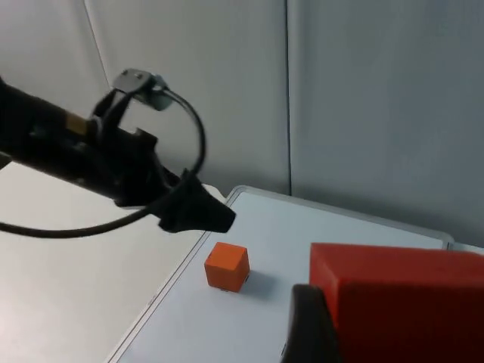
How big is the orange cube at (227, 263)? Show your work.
Real size ≈ 6.9 cm
Edges: (222, 289), (231, 245)
Size in pixels = sqrt((231 - 222)^2 + (289 - 245)^2) = 45 px
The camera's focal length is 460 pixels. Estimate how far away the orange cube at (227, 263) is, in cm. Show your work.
Depth = focal length * real size / size in pixels = 460 * 6.9 / 45 = 70.5 cm
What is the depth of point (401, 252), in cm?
13.3
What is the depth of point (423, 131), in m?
0.69
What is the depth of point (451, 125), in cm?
66.4
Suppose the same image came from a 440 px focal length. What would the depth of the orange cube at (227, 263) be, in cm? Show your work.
Depth = focal length * real size / size in pixels = 440 * 6.9 / 45 = 67.5 cm
